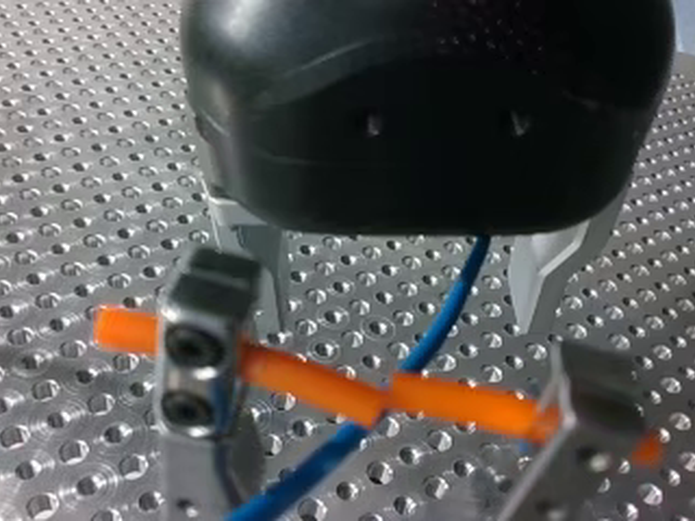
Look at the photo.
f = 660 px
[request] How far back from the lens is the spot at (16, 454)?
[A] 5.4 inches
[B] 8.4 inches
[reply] B
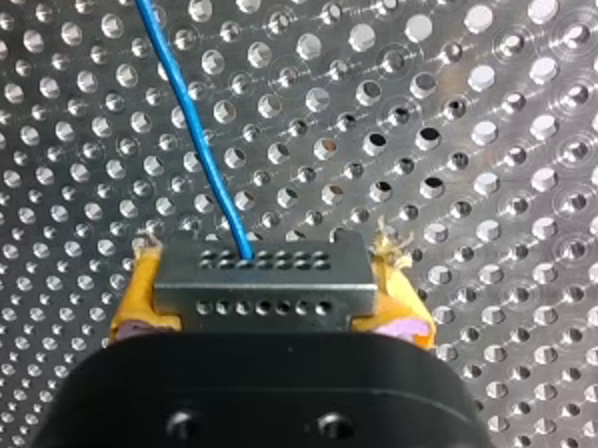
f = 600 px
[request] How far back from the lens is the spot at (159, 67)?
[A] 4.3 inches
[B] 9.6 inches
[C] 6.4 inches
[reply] B
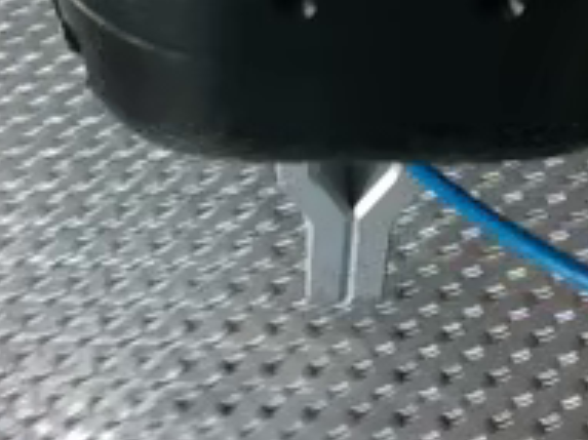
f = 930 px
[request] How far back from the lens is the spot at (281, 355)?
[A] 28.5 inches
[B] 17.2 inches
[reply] B
